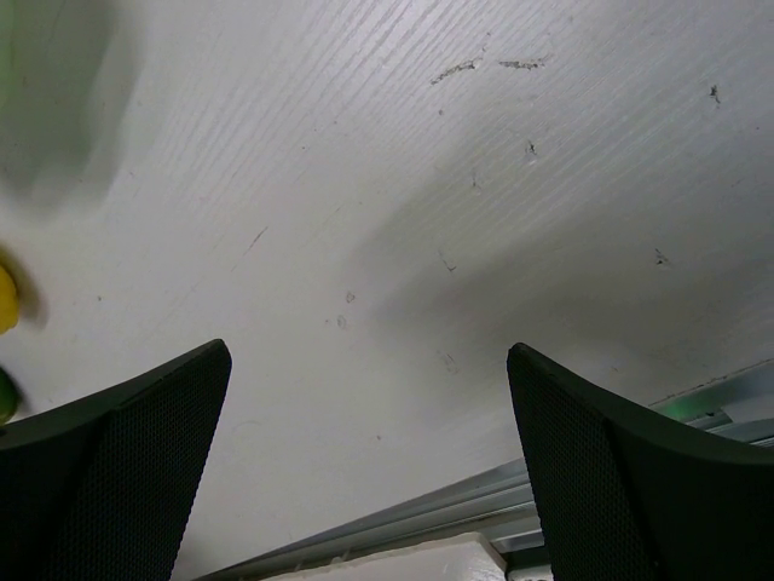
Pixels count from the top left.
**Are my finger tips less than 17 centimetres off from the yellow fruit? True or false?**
False

